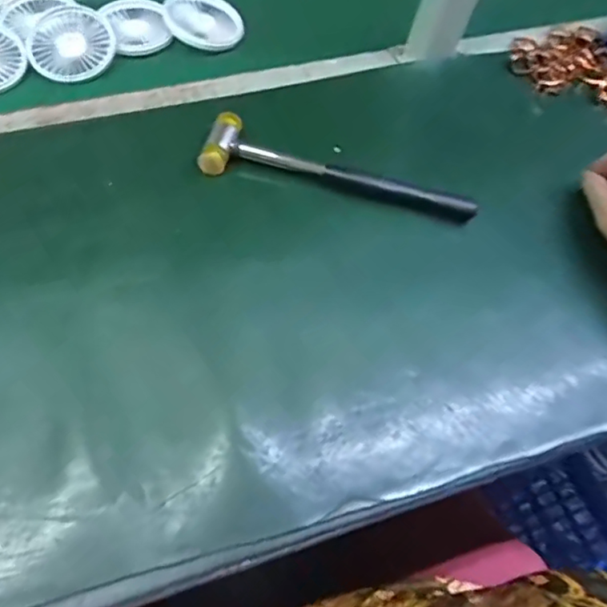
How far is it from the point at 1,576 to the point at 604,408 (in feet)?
1.415

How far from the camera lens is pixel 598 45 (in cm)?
66.6

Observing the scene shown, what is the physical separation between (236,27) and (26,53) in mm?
223

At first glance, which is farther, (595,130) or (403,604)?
(595,130)

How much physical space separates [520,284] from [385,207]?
5.16 inches

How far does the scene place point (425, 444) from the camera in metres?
0.406

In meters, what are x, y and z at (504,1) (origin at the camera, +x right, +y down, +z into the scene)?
(0.387, -0.593, 1.133)

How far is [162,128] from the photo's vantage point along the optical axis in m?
0.501

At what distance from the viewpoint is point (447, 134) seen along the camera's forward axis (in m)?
0.644

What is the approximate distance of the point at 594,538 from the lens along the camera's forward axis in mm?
832

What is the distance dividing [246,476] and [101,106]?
36.8cm

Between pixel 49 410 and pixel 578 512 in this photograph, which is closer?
pixel 49 410

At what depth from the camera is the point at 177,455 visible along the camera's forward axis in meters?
0.386

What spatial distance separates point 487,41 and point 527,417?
16.82 inches

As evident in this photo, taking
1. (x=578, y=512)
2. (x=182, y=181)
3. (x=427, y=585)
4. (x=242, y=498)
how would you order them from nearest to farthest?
(x=242, y=498), (x=427, y=585), (x=182, y=181), (x=578, y=512)

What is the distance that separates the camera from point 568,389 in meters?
0.465

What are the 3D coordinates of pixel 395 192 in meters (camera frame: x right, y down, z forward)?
(0.079, -0.097, 0.503)

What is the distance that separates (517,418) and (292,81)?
382 mm

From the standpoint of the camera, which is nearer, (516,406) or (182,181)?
(516,406)

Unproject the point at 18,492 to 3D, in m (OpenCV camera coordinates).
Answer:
(-0.182, 0.121, 0.350)

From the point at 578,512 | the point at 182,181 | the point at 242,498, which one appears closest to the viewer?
the point at 242,498

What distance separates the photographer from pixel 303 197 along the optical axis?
508mm

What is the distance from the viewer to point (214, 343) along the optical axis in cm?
45.3
